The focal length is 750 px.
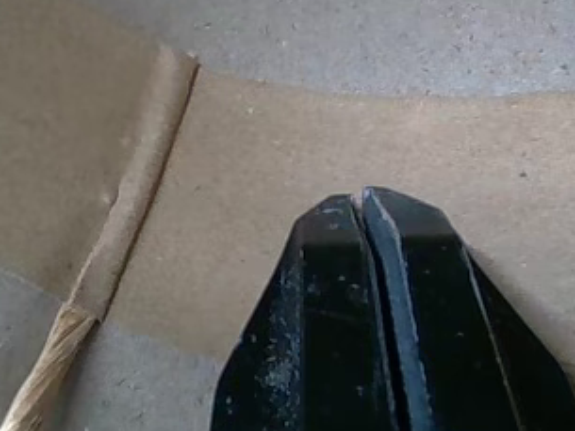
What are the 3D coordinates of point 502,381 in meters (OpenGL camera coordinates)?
(0.018, -0.014, -0.066)

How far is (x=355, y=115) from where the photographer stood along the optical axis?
11.9cm

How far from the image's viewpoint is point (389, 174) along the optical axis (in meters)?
0.11

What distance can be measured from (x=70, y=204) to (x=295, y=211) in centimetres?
3.4

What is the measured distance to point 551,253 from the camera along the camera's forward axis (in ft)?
0.32

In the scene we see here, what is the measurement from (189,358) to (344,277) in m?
0.04

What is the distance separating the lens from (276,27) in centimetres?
13.0

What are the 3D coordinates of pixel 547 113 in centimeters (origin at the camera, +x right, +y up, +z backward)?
(3.9, 1.5, -11.0)

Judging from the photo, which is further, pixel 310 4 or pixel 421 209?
pixel 310 4

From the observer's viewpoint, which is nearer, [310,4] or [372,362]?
[372,362]

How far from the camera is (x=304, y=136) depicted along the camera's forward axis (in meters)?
0.12

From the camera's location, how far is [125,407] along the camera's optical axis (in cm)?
10.0

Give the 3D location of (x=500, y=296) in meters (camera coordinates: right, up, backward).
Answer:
(0.021, -0.008, -0.073)

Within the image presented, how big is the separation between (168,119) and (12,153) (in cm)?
2.5

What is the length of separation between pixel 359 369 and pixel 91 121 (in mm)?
74

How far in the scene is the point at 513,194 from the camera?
104 mm

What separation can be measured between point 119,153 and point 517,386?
0.249ft

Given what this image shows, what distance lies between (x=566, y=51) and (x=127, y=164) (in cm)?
7.2

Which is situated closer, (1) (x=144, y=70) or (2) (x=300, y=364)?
(2) (x=300, y=364)

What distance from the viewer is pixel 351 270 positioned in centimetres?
7.6

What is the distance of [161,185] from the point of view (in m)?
0.12
